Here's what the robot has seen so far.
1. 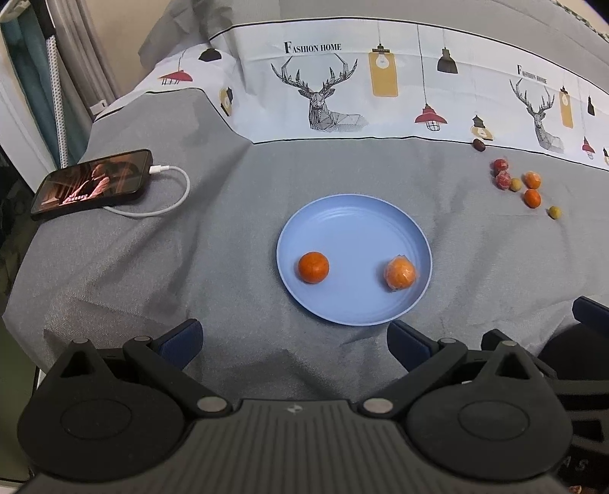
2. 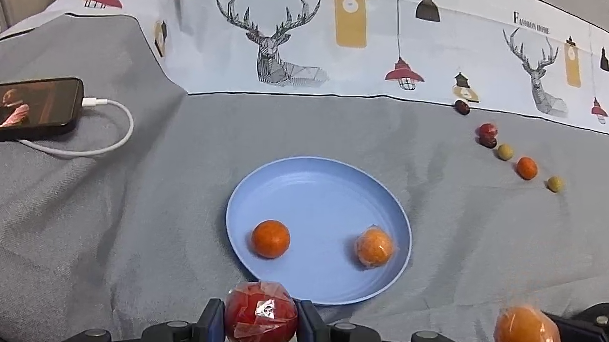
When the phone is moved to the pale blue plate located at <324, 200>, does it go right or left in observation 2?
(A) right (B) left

(A) right

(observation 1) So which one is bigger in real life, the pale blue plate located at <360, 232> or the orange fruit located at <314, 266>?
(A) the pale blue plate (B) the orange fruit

(A) the pale blue plate

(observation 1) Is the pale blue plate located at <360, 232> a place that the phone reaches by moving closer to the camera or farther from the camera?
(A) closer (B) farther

(B) farther

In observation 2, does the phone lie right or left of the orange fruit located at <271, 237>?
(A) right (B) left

(B) left

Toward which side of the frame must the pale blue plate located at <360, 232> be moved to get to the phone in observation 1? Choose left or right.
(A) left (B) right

(A) left

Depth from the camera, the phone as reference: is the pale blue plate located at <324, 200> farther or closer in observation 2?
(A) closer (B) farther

(B) farther

